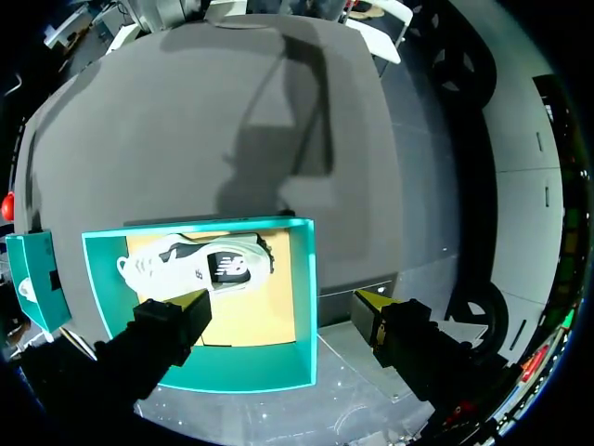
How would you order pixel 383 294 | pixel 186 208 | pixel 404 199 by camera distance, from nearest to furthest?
pixel 186 208 → pixel 383 294 → pixel 404 199

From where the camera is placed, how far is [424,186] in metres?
1.327

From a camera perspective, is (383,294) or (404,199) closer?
(383,294)

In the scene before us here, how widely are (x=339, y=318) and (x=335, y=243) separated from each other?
184mm

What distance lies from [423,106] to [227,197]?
200.4 cm

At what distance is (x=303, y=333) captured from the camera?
1.004 feet

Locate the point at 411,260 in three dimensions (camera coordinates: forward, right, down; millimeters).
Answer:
(1336, 983, 315)

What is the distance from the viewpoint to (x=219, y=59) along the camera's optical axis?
0.332 m

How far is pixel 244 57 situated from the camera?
1.122 feet

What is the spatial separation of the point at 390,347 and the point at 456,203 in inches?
83.66

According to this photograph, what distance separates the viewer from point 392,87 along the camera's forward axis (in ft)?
4.073

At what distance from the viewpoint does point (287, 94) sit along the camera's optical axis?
36.6cm

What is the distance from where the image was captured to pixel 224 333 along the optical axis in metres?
0.360

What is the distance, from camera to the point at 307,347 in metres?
0.282

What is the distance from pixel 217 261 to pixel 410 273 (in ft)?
5.121

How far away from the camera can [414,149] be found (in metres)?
1.295

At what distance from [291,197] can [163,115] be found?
1.125 feet

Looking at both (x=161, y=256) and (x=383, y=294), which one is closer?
(x=161, y=256)

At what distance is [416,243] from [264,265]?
150.4cm

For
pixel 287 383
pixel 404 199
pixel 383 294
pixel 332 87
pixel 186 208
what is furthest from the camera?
pixel 404 199

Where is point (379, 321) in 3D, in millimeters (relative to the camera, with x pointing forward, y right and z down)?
(77, 43, 47)

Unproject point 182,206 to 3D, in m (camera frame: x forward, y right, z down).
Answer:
(0.344, -0.209, -0.029)

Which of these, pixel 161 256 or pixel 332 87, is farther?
pixel 332 87
